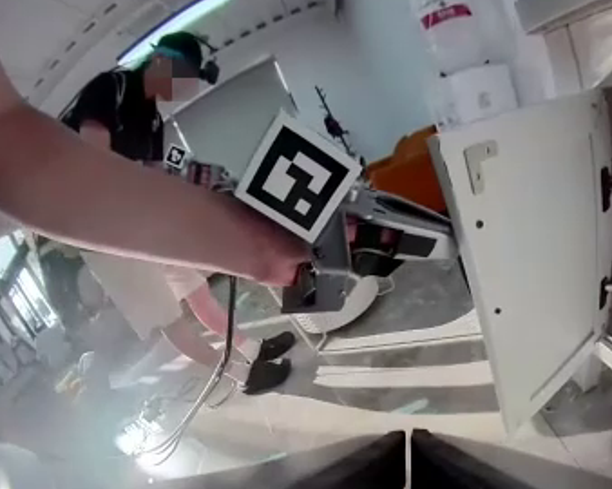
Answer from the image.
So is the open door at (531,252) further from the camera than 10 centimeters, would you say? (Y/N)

Y

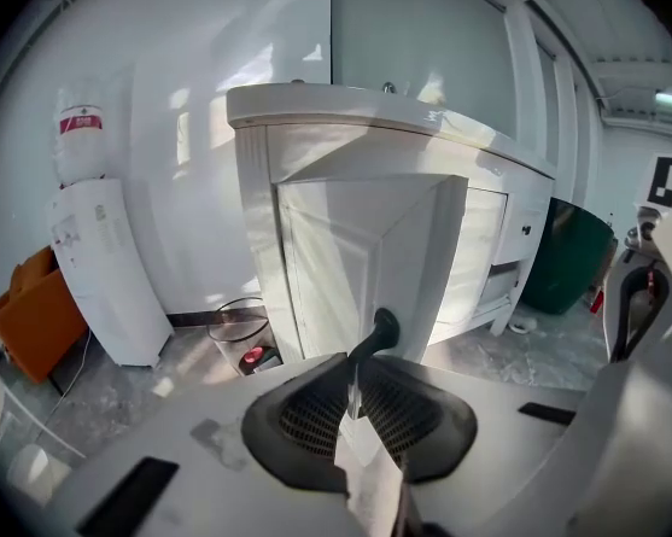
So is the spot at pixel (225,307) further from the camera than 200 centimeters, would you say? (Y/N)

N

